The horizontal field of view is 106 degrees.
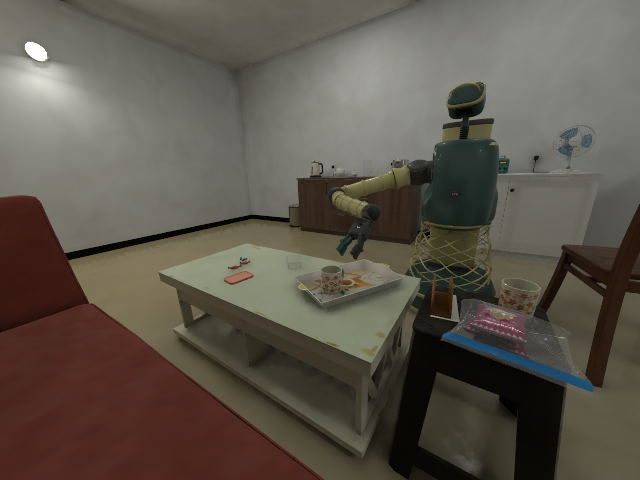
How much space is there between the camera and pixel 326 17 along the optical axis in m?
2.903

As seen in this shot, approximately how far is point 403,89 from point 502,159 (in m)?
1.418

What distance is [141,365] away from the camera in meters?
0.575

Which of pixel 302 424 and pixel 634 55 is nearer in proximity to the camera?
pixel 302 424

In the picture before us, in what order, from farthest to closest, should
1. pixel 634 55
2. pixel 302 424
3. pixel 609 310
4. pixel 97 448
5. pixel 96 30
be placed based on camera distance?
pixel 96 30
pixel 634 55
pixel 609 310
pixel 302 424
pixel 97 448

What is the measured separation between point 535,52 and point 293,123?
2.986m

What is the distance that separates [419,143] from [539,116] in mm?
1124

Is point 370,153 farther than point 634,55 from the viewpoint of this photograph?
Yes

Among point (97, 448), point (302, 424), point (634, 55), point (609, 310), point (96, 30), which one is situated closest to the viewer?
point (97, 448)

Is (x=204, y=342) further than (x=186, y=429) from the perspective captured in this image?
Yes

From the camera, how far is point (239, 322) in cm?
102.9

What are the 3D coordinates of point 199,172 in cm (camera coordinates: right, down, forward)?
(-199.5, -111.7, 395.8)

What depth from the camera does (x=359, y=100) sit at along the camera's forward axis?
3.271 metres

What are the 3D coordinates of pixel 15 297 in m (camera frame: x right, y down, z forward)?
(-0.979, 0.185, 0.769)

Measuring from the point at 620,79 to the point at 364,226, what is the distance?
2916 millimetres

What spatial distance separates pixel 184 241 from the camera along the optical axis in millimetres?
3426

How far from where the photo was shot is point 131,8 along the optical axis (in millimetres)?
2644

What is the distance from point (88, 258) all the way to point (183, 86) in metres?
2.725

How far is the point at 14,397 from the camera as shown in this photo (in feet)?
1.643

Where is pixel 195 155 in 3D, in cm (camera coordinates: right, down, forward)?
(-201.4, -136.7, 386.8)

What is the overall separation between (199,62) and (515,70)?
13.826ft

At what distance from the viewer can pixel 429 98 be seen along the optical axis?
2.834 m

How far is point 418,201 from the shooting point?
3051 millimetres
